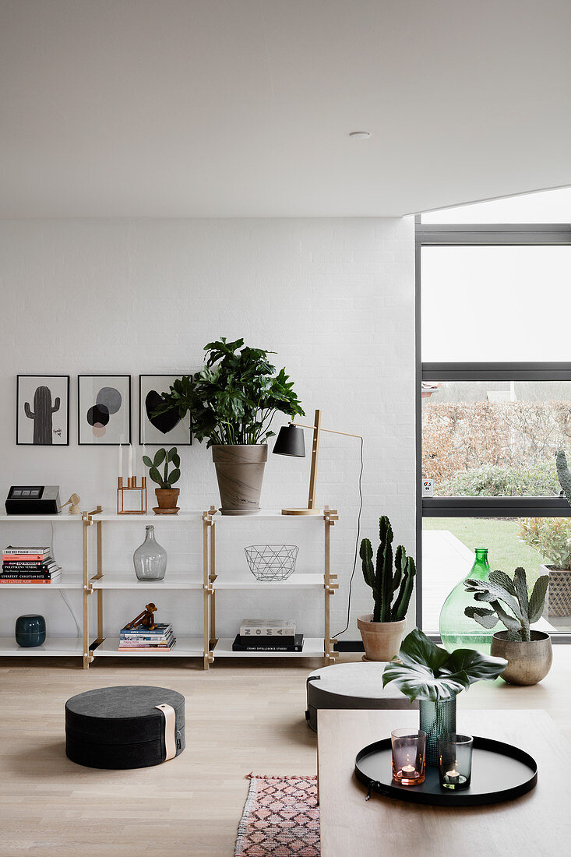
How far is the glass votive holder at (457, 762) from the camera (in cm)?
198.3
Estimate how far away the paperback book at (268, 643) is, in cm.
444.9
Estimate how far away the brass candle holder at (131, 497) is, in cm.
472.7
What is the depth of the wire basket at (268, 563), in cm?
464.8
